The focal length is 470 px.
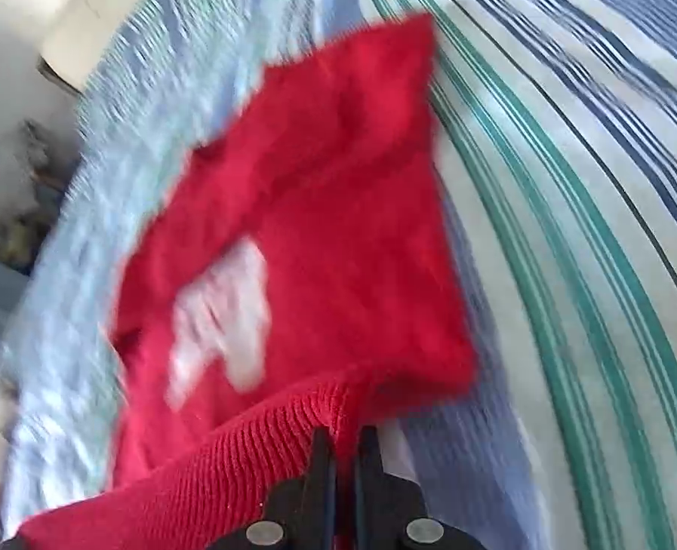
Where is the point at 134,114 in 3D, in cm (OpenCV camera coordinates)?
(-58.4, -47.6, 120.9)

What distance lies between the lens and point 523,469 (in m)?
0.146

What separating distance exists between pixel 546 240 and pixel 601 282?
0.106ft

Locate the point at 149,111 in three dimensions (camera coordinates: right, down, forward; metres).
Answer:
(-0.453, -0.405, 1.023)

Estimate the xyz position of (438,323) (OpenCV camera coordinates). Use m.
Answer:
(0.042, 0.020, 0.192)

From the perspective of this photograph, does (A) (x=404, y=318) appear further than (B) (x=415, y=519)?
Yes

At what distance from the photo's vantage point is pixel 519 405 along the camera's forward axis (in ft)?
0.520

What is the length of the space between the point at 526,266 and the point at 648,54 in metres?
0.133

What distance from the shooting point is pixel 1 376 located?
1.010 m

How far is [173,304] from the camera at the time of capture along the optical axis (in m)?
0.378

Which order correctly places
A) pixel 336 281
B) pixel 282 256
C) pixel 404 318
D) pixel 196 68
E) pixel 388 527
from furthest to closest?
pixel 196 68 → pixel 282 256 → pixel 336 281 → pixel 404 318 → pixel 388 527

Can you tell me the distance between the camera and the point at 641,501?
113mm

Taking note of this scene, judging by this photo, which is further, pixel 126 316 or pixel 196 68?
pixel 196 68

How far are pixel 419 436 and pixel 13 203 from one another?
2.438 meters

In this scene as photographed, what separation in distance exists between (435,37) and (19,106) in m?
2.456

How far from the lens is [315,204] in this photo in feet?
0.948

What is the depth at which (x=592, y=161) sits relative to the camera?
18.0 cm

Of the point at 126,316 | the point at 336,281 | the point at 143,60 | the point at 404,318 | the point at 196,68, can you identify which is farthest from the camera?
the point at 143,60

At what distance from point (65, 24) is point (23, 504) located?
1784 millimetres

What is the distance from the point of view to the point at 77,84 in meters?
1.706

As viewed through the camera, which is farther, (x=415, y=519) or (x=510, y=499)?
(x=510, y=499)

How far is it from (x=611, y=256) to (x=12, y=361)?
1321 millimetres

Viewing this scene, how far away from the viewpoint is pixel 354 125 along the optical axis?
301mm
